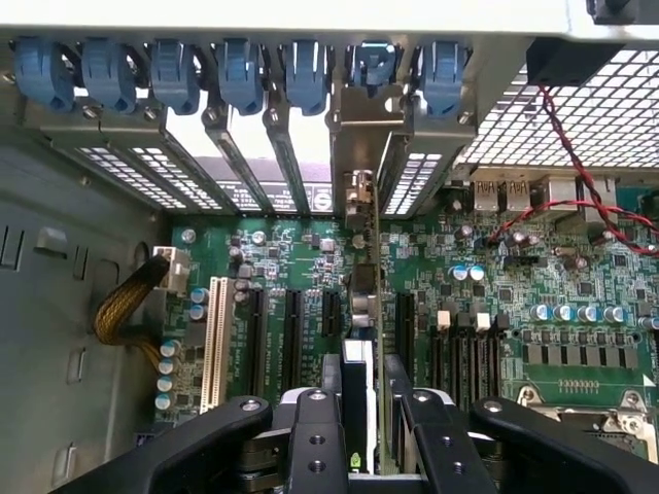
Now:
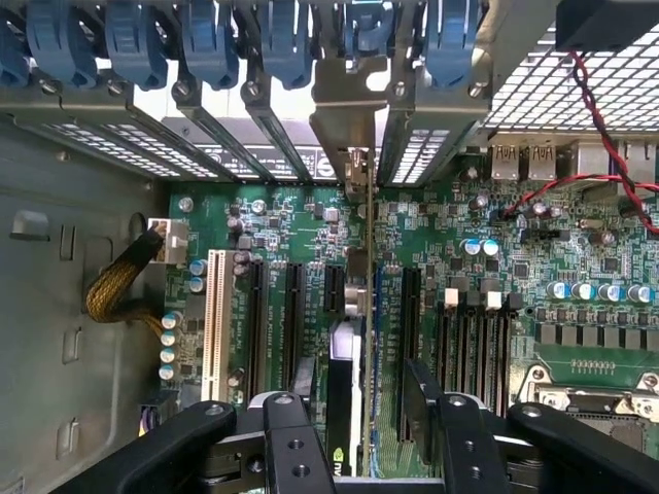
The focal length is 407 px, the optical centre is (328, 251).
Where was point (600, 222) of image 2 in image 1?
[573, 250]
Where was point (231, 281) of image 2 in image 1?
[230, 309]
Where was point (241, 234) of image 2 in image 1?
[241, 263]
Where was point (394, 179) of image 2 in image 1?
[387, 211]
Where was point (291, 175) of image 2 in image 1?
[290, 208]
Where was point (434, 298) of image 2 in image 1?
[426, 323]
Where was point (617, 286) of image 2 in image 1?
[593, 308]
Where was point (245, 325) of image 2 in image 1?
[243, 353]
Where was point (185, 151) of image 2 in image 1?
[198, 179]
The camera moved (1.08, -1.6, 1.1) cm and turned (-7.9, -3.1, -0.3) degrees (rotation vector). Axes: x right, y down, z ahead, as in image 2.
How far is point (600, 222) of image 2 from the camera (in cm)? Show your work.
Match in image 1: (573, 250)
Lens distortion: small
With the camera's turn undone = (573, 250) rotated by (7.9, 3.1, 0.3) degrees = (607, 194)
Disparity in y = 194 - 222 = -28 px
Pixels from centre = 194 - 251 = -57 px
Depth = (focal length * move down - pixels from centre * move ahead) / disparity = (407 * (-1.6) - (-57) * 1.1) / (-28) = (-651.2 - (-62.7)) / (-28) = -588.5 / (-28) = 21.0 cm
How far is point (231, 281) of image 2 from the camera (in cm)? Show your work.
Match in image 1: (230, 309)
Lens distortion: small
With the camera's turn undone = (230, 309) rotated by (7.9, 3.1, 0.3) degrees = (254, 252)
Disparity in y = 252 - 281 = -29 px
Pixels from centre = 252 - 251 = 1 px
Depth = (focal length * move down - pixels from centre * move ahead) / disparity = (407 * (-1.6) - 1 * 1.1) / (-29) = (-651.2 - 1.1) / (-29) = -652.3 / (-29) = 22.5 cm
